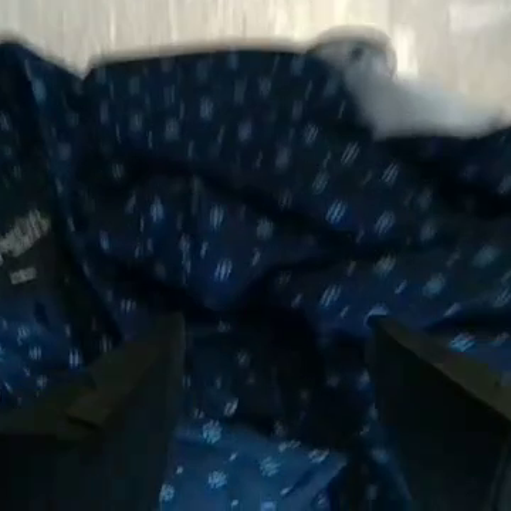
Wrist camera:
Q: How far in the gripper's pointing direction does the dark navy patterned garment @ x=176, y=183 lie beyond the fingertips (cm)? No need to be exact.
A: Roughly 10 cm.
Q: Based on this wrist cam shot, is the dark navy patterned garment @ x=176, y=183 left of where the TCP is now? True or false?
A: True.
